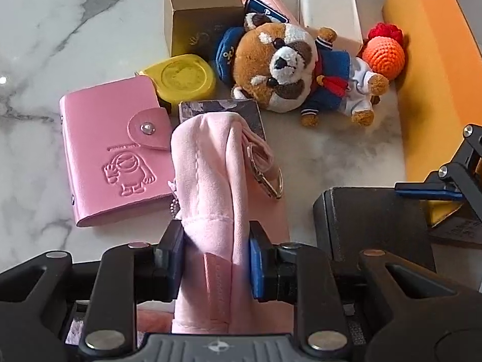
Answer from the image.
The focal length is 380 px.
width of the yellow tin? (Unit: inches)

1.8

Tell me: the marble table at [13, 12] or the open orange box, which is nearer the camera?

open orange box

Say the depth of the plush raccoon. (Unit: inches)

10.0

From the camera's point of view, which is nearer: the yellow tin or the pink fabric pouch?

pink fabric pouch

